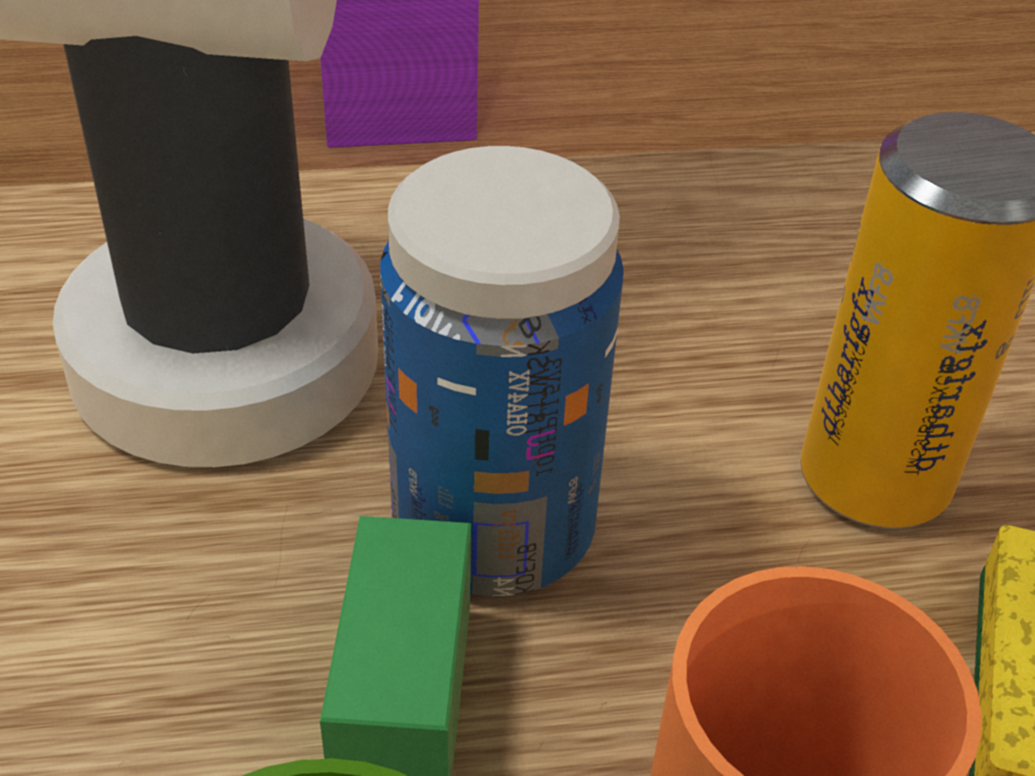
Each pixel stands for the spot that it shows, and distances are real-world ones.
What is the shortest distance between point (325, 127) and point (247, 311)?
1.521 meters

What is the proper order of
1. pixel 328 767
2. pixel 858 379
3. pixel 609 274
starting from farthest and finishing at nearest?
1. pixel 858 379
2. pixel 609 274
3. pixel 328 767

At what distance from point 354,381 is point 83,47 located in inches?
5.79

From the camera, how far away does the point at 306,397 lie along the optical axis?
1.479 feet

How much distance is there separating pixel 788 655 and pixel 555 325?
102 mm

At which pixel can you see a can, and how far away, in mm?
(924,318), 385 mm

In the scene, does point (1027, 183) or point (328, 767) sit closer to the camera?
point (328, 767)

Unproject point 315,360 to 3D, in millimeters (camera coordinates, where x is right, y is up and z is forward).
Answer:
(-68, 9, 450)

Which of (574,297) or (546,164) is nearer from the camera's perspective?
(574,297)

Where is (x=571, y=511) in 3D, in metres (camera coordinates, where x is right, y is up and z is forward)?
(0.016, -0.037, 0.403)

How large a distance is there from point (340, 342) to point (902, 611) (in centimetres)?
22.4

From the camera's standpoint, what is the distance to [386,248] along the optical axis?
0.371m

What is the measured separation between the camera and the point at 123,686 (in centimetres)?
39.5

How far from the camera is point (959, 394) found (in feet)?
1.323

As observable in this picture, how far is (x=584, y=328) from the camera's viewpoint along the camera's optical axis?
352mm

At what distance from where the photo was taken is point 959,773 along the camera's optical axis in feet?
0.895

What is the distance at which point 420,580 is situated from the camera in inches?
14.68

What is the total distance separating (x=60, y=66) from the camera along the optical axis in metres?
2.011
